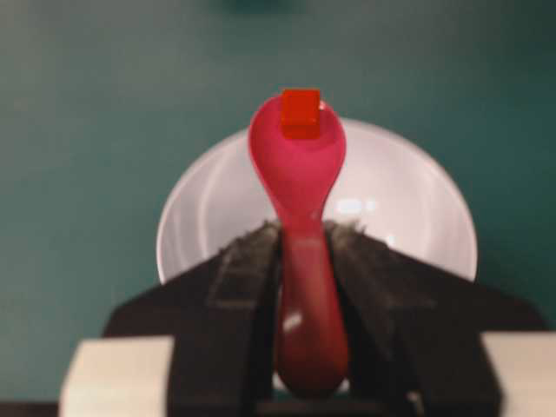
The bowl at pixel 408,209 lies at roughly 0.314m from the camera.
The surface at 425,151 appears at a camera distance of 0.395m.
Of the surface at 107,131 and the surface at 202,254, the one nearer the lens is the surface at 202,254.
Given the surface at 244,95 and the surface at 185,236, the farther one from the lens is the surface at 244,95.
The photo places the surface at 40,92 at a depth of 0.450m.
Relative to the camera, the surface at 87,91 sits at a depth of 0.449m.
